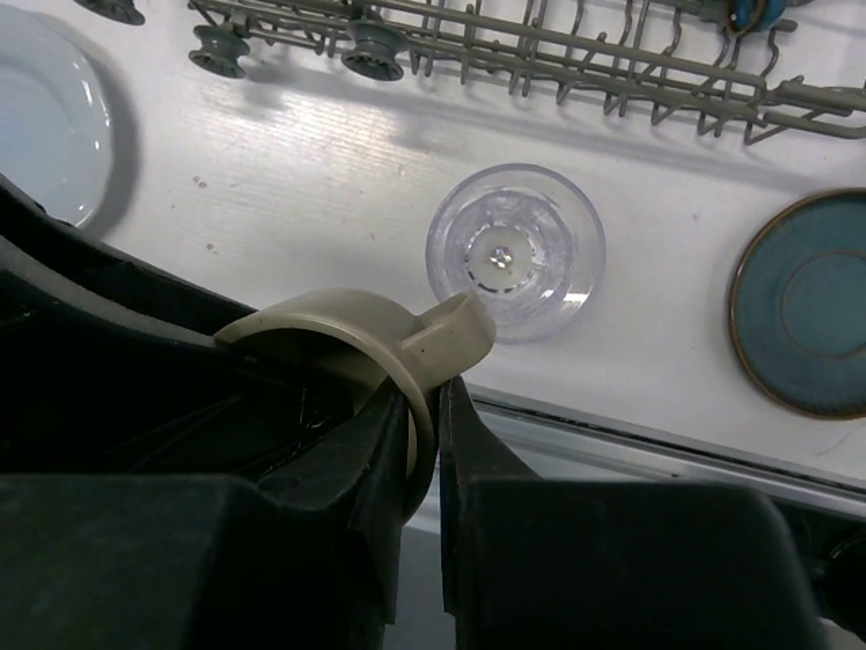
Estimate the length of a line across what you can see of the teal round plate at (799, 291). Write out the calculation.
Real size: about 12.7 cm
Opposite edges: (797, 203), (797, 410)
Size in the image = 410 - 203 = 207 px
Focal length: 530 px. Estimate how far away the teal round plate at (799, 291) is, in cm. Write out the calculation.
Depth = focal length * real size / size in the image = 530 * 12.7 / 207 = 32.5 cm
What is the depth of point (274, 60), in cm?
32.4
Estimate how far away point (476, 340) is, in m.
0.132
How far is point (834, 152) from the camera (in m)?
0.320
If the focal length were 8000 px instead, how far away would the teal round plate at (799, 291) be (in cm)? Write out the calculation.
Depth = focal length * real size / size in the image = 8000 * 12.7 / 207 = 490.8 cm
